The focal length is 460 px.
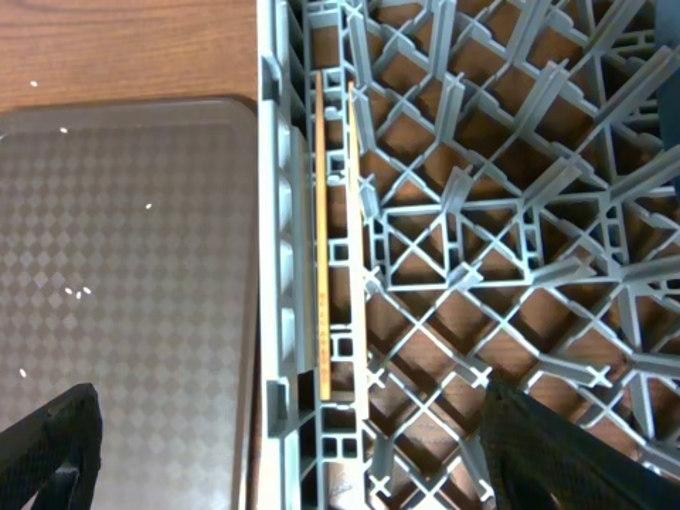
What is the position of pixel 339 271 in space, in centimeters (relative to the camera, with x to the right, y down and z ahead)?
(-0.1, 1.2, 33.1)

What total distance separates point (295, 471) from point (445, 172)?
221 mm

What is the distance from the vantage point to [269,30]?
0.888ft

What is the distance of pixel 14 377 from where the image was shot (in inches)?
14.35

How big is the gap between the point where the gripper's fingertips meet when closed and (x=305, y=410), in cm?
22.4

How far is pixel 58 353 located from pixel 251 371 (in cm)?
17.2

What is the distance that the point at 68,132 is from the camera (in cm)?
39.2

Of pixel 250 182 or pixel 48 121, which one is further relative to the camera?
pixel 48 121

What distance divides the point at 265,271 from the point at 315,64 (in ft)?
0.643

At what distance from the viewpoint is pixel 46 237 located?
0.380 m

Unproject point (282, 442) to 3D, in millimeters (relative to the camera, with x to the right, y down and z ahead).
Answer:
(-31, 99, 242)

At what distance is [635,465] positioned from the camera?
0.067 m

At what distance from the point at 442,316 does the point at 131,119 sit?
30.4cm

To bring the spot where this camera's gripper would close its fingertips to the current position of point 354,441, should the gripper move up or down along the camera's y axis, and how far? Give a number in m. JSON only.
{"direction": "down", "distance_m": 0.093}

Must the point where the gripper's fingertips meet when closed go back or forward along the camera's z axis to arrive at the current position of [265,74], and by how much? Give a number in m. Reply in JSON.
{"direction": "forward", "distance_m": 0.176}

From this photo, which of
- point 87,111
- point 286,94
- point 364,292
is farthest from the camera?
point 87,111

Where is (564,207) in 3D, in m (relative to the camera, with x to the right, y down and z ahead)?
(0.148, -0.032, 0.320)

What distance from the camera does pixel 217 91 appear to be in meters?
0.379

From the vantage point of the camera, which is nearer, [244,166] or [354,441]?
[354,441]

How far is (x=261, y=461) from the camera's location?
1.076 feet

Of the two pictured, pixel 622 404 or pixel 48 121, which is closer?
pixel 622 404

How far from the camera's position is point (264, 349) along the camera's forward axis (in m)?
0.243

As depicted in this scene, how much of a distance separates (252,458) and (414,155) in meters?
0.251

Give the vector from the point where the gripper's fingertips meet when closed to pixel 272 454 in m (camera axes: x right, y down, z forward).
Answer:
(-0.025, 0.069, 0.141)

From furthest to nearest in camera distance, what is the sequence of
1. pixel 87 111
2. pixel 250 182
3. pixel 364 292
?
pixel 87 111
pixel 250 182
pixel 364 292

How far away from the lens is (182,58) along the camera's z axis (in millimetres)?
388

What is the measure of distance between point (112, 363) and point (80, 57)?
28.3 cm
